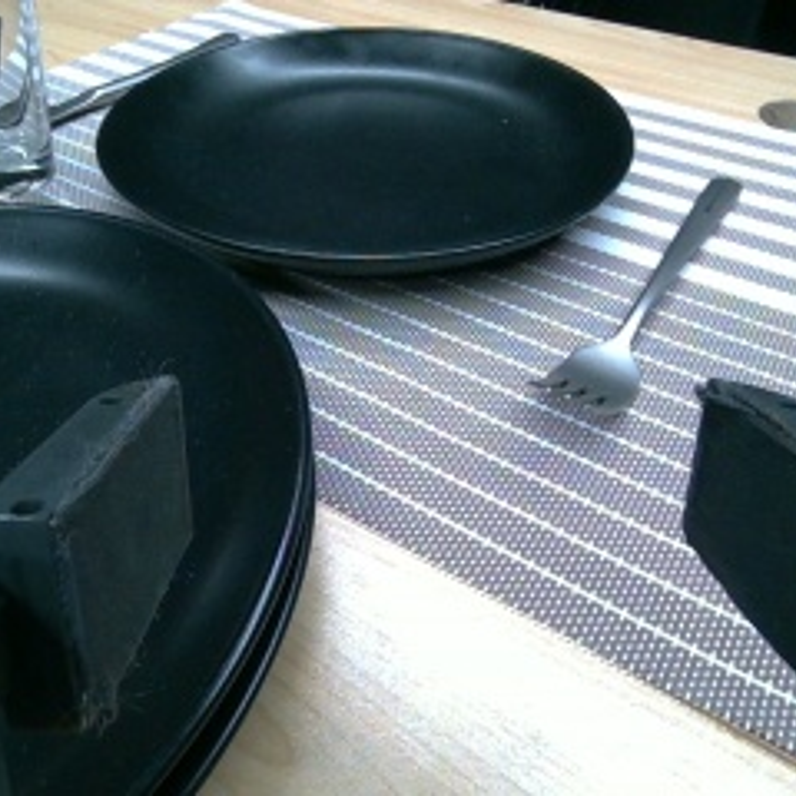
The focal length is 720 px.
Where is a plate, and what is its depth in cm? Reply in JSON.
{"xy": [356, 154], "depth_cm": 30.9}
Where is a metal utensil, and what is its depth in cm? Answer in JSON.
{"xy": [595, 376], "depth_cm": 21.7}
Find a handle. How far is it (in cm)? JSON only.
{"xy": [718, 197], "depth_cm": 28.9}
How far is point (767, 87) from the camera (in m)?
0.383
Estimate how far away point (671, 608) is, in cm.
16.6
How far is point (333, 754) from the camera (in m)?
0.144
